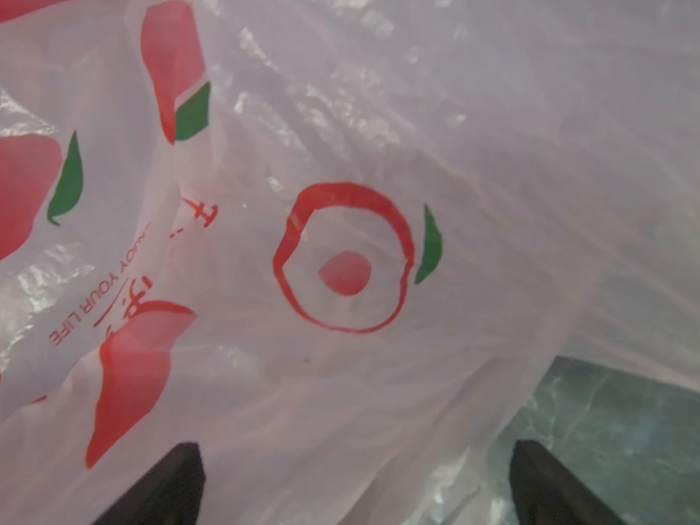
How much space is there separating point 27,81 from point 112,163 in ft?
0.140

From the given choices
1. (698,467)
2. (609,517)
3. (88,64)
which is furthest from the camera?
(88,64)

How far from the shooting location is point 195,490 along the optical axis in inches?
3.58

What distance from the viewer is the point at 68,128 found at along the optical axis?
158 mm

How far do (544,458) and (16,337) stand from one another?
0.685ft

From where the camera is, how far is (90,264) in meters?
0.166

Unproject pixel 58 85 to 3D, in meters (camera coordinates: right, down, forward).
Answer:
(-0.124, -0.071, 0.153)

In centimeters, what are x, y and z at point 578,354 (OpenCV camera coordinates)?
(8.0, 3.0, 12.9)

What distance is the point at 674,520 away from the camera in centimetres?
12.0

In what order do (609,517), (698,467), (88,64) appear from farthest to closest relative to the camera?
(88,64), (698,467), (609,517)

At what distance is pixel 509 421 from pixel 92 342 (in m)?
0.180

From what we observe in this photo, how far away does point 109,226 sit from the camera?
0.548 ft

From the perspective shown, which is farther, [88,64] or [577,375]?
[88,64]

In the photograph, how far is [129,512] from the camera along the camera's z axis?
0.221ft

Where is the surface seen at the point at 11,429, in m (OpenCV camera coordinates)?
(-0.144, 0.066, 0.154)

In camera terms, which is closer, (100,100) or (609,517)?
(609,517)

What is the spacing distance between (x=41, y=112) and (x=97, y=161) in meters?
0.027

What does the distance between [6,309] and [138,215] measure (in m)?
0.068

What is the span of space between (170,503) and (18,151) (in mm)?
160

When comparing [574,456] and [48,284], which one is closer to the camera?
[574,456]

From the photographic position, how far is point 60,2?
0.141 metres

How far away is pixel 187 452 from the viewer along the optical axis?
0.086 meters

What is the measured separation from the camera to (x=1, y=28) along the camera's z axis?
0.471 feet
